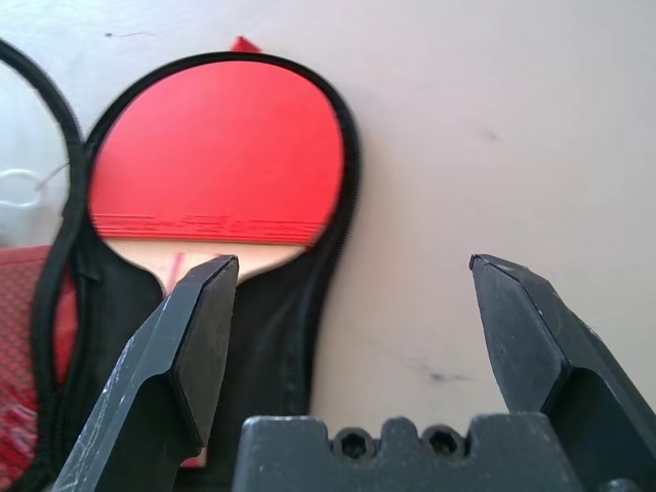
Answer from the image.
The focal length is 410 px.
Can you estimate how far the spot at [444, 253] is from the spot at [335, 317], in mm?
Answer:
73 millimeters
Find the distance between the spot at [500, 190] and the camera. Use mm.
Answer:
252 millimeters
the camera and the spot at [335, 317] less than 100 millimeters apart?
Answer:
No
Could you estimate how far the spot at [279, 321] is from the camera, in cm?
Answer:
20.3 centimeters
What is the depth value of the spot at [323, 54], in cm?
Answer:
32.0 centimeters
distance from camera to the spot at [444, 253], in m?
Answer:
0.232 meters
